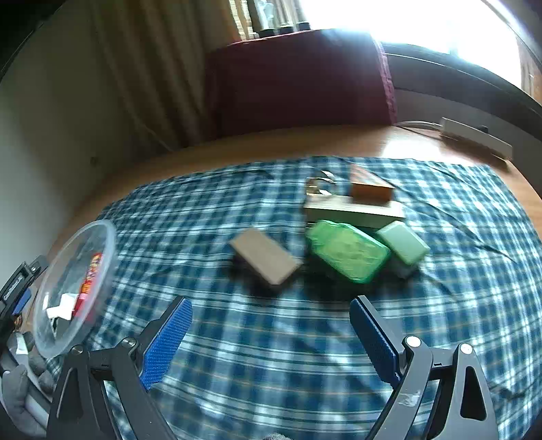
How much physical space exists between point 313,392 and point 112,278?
24.3 cm

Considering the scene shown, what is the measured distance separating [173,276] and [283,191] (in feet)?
0.506

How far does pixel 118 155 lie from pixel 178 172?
0.488 meters

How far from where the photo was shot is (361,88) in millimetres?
351

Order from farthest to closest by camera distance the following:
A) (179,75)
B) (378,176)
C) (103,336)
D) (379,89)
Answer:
(179,75)
(379,89)
(378,176)
(103,336)

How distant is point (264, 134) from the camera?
0.428m

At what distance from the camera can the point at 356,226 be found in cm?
17.9

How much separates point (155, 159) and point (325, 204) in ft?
1.676

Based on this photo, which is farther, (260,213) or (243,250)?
(260,213)

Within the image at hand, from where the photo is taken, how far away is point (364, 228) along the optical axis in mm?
176

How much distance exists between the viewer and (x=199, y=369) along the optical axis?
0.116 metres

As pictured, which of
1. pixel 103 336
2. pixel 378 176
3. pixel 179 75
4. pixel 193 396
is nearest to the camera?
pixel 193 396

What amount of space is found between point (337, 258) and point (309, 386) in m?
0.090

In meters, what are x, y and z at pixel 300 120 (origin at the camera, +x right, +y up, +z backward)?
(0.067, 0.229, -0.440)

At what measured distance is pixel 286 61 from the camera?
14.69 inches

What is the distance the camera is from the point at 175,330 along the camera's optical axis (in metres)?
0.084

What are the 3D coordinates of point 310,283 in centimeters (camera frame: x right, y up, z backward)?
(3.0, -4.8, -15.4)

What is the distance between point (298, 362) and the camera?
0.365 feet

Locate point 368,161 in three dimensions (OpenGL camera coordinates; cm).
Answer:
(13.7, 8.6, -26.8)

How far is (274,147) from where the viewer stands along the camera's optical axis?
0.355 metres

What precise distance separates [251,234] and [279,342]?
0.306 feet

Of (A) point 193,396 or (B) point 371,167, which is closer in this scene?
(A) point 193,396

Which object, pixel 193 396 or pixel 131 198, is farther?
pixel 131 198
